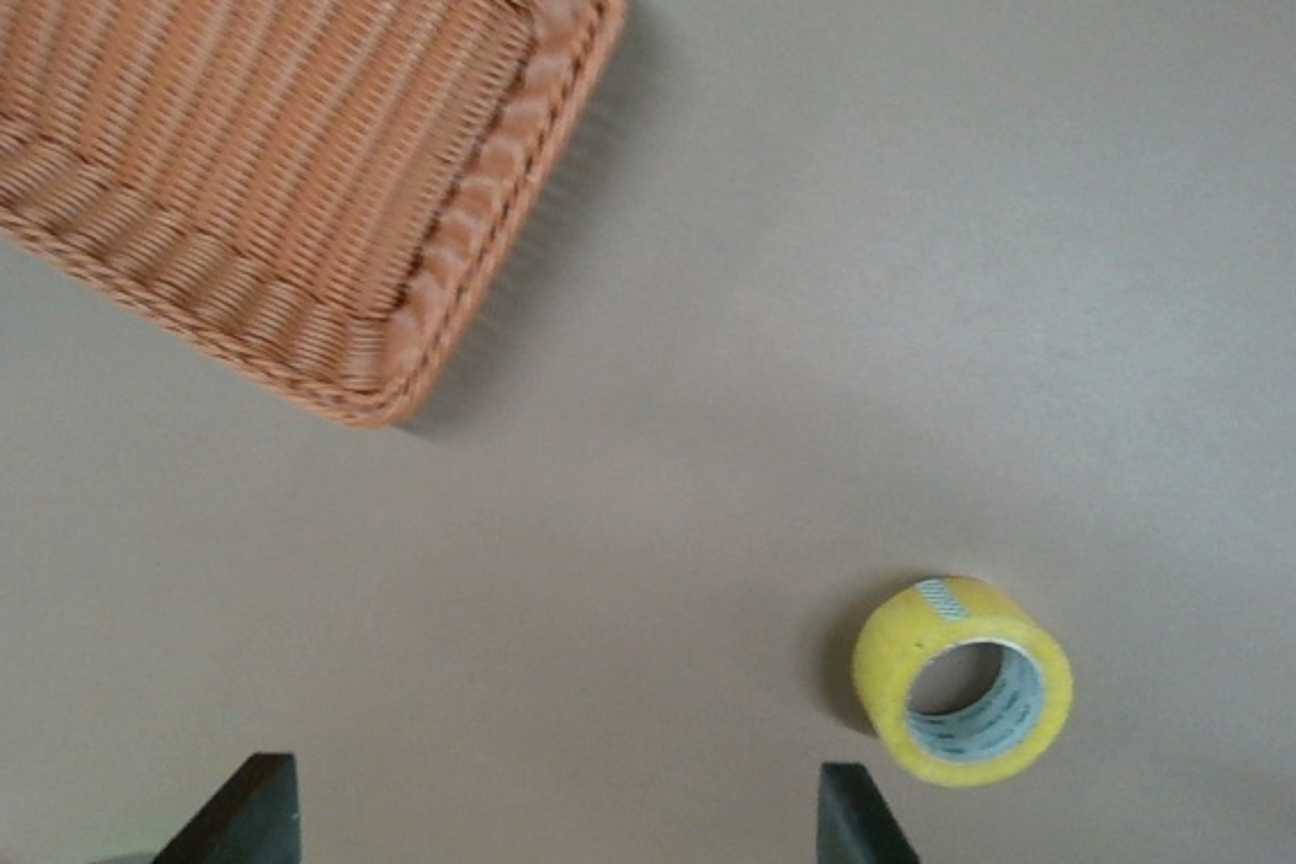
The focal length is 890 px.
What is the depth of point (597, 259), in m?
0.461
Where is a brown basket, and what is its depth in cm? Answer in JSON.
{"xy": [280, 131], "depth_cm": 43.3}
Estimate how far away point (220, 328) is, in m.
0.413
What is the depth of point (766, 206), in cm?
45.6
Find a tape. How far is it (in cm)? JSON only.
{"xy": [990, 739], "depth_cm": 51.4}
